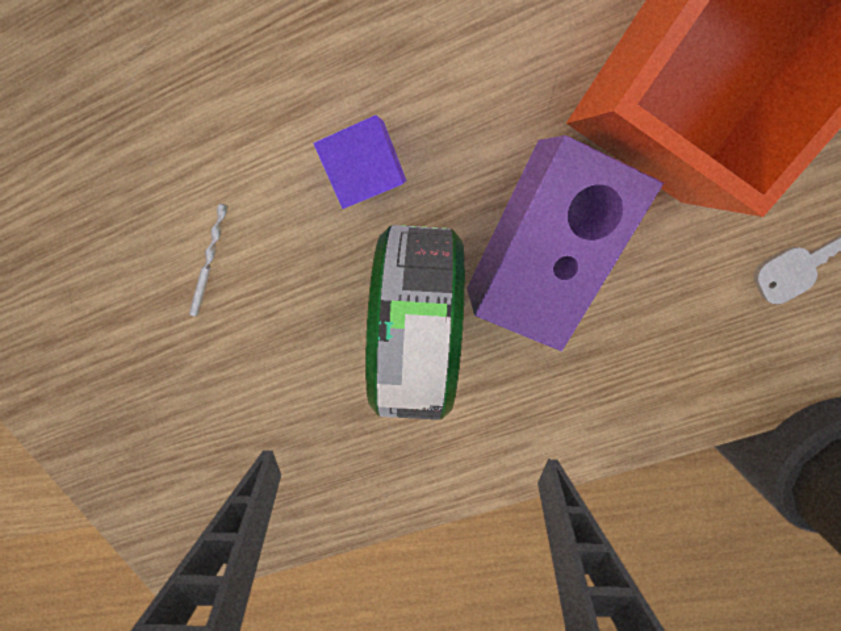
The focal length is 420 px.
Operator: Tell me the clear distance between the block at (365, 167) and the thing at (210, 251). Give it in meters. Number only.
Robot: 0.06
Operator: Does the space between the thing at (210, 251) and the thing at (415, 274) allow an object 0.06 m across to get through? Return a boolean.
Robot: true
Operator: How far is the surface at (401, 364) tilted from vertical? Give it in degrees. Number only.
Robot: 89
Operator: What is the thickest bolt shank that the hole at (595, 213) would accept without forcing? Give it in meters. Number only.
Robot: 0.02
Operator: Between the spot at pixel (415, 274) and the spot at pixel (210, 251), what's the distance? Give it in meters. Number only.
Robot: 0.13
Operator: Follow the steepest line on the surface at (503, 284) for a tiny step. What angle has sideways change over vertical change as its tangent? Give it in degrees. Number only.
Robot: 90
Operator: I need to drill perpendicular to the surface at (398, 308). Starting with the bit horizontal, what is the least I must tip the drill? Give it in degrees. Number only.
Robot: 63
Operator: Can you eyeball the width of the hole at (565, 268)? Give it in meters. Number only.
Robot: 0.01
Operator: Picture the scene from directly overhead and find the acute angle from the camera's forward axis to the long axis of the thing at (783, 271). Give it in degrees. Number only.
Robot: 51
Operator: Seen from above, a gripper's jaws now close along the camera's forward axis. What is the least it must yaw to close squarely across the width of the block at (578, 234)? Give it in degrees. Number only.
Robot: 67
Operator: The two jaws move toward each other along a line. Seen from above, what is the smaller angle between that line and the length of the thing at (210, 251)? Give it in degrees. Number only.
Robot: 68
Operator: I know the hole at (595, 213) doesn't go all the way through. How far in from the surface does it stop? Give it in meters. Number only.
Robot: 0.03
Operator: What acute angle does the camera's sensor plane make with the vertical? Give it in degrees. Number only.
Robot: 69
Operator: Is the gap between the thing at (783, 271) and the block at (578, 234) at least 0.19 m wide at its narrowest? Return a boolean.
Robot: false
